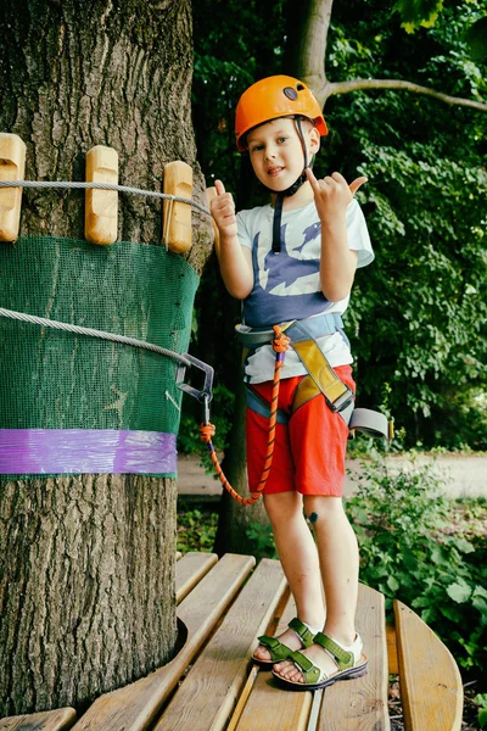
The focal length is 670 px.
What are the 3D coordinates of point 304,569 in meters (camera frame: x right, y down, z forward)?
(0.18, 0.61, 2.01)

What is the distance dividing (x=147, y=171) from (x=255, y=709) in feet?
4.68

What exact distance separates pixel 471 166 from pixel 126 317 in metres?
4.98

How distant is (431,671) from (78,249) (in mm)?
1498

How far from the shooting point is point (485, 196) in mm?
5734

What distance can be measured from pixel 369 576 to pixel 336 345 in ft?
7.26

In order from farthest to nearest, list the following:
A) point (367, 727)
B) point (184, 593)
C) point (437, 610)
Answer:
point (437, 610), point (184, 593), point (367, 727)

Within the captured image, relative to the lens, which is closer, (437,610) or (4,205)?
(4,205)

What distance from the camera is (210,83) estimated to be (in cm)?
619

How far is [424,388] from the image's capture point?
7.76 m

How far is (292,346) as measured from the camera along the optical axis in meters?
1.98

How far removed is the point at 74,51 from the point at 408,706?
189 cm

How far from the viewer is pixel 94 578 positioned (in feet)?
5.58

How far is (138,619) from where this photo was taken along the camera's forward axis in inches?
71.1

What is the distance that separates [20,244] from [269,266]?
2.47 feet

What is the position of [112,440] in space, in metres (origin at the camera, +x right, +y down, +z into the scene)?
(-0.34, 0.20, 1.75)

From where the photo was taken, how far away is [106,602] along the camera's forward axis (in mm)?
1721

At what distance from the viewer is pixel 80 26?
179 cm

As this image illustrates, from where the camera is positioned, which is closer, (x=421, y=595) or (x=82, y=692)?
(x=82, y=692)

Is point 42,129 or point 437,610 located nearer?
point 42,129

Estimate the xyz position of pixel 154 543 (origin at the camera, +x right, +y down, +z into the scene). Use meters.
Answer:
(-0.25, 0.50, 1.87)

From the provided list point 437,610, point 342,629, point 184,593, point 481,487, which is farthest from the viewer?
point 481,487

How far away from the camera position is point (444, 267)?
19.5 feet
